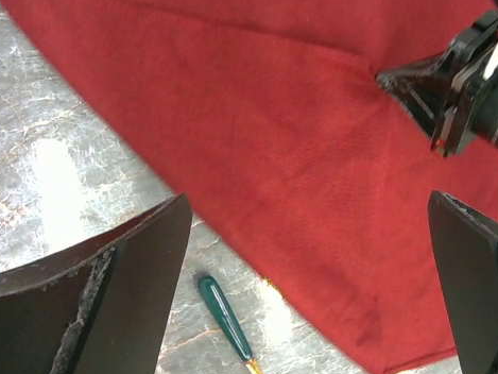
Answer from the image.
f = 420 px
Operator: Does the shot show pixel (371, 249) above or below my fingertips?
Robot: In the shot, pixel (371, 249) is below the fingertips.
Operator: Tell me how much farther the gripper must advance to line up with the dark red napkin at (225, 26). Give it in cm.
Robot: About 19.8 centimetres.
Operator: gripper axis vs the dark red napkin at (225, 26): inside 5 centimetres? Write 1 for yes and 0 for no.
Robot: 0
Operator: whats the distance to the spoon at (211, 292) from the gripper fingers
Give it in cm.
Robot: Looks like 21.5 centimetres.
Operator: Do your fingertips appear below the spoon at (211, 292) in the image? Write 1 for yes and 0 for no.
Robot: 0.
